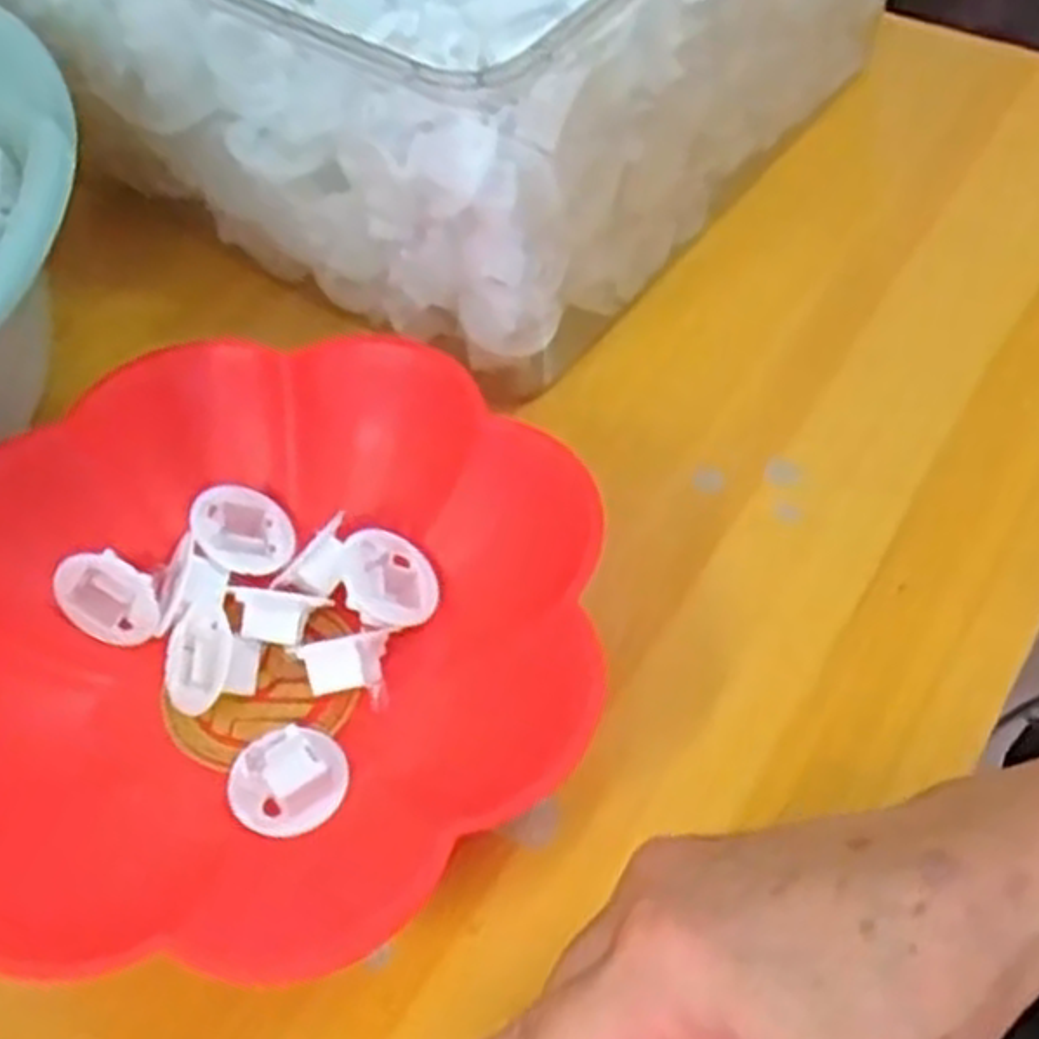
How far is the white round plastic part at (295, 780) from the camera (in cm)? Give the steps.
Endpoints: (227, 780), (349, 780)
Real span ≈ 3.4 cm
Span in pixels = 349 - 227 = 122 px
Focal length ≈ 1210 px
Depth = focal length * real span / span in pixels = 1210 * 3.4 / 122 = 33.7 cm
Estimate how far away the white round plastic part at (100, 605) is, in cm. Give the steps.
Endpoints: (53, 599), (160, 599)
Real span ≈ 3.3 cm
Span in pixels = 160 - 53 = 107 px
Depth = focal length * real span / span in pixels = 1210 * 3.3 / 107 = 37.3 cm
